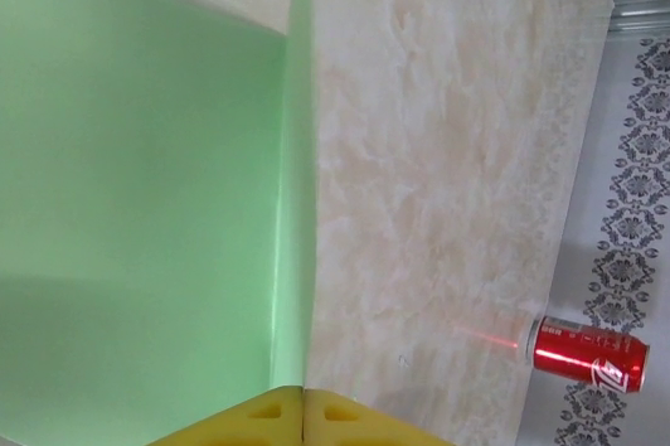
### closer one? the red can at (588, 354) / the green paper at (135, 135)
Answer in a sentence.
Between the red can at (588, 354) and the green paper at (135, 135), the one closer to the camera is the green paper.

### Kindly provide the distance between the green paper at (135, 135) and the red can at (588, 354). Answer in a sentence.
Measured in 3D, the distance from the green paper at (135, 135) to the red can at (588, 354) is 57.5 cm.

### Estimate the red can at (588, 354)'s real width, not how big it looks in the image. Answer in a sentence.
Width-wise, the red can at (588, 354) comes in at 6.2 cm.

